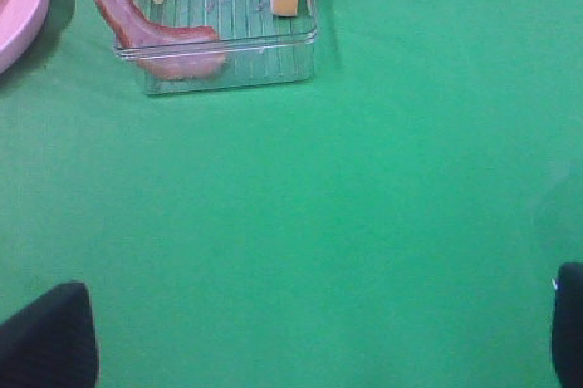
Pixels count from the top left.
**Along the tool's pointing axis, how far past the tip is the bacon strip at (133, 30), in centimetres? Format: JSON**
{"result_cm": 32.1}

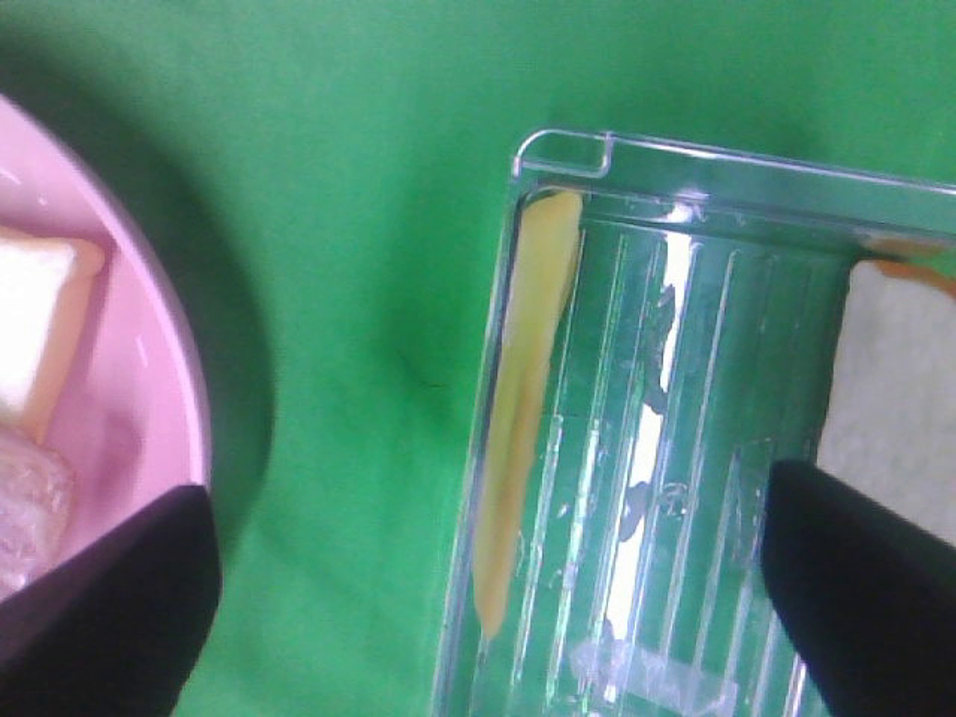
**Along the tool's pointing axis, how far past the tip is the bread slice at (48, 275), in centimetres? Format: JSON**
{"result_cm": 7.9}

